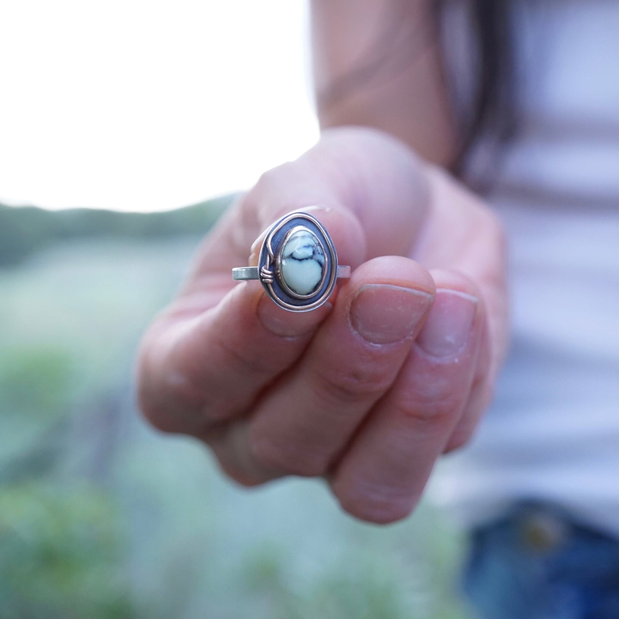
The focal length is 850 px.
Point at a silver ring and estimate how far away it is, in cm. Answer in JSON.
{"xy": [296, 263], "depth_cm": 15.7}
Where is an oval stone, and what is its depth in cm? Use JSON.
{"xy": [302, 262], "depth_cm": 15.7}
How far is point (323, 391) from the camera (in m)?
0.16
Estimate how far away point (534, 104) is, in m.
0.23
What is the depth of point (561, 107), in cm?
22.7
